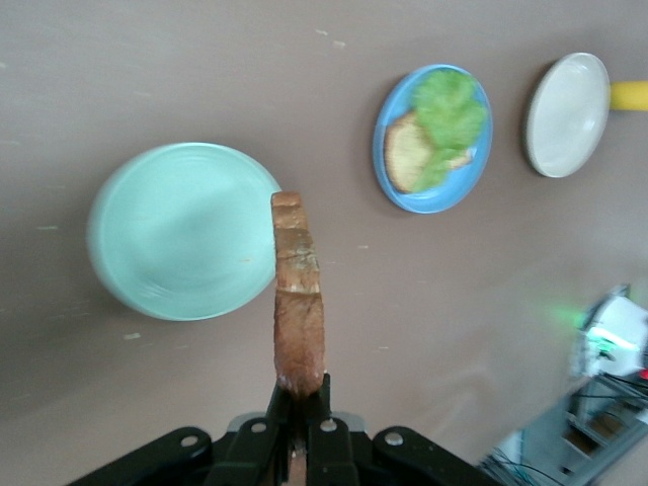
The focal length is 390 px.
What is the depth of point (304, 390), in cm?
13.5
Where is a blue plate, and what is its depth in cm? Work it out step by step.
Position in the image: (180, 238)
Endpoints: (176, 320), (188, 143)
Size in the image = sqrt((188 - 176)^2 + (320 - 143)^2) = 177 px
True size ≈ 19.6 cm
Depth = focal length * true size / size in the image = 390 * 19.6 / 177 = 43.2 cm
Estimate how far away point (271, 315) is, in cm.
52.8
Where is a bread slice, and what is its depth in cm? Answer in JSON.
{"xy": [408, 144], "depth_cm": 52.3}
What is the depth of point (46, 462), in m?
0.445
